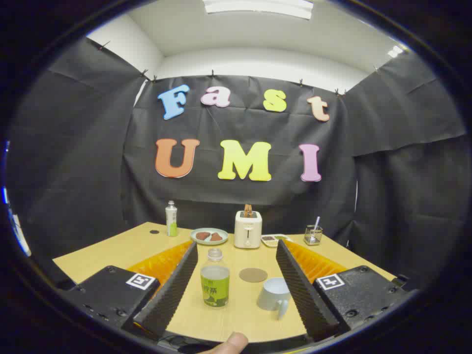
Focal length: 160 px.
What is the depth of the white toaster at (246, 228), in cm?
71.7
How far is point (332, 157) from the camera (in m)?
1.033
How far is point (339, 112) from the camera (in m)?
1.059
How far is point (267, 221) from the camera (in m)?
0.967
